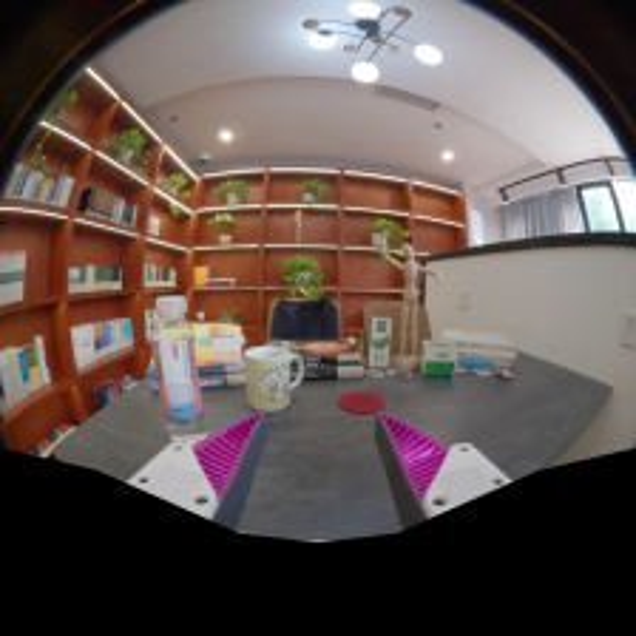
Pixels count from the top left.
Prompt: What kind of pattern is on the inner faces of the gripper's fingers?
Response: parallel ridges

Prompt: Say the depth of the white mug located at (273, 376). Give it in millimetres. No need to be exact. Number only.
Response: 379

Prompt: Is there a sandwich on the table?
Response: No, there is no sandwich on the table.

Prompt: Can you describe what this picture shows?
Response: A two-fingered gripper reaches over a dark grey table holding a bottle, a mug, books and a wooden figure, in a room lined with wooden bookshelves and potted plants.

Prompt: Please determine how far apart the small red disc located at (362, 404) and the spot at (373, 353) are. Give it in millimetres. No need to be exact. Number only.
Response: 217

